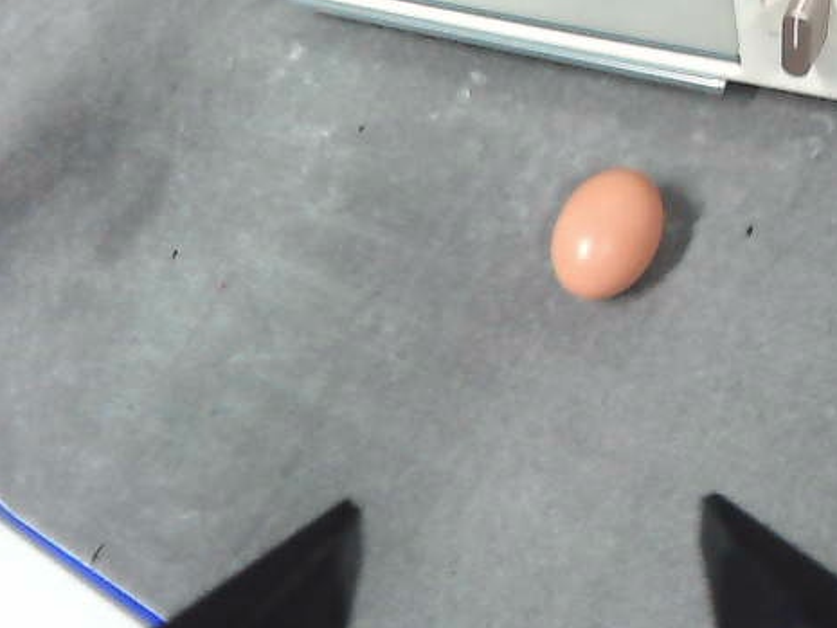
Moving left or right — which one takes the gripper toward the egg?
right

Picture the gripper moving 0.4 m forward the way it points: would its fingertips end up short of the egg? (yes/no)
no

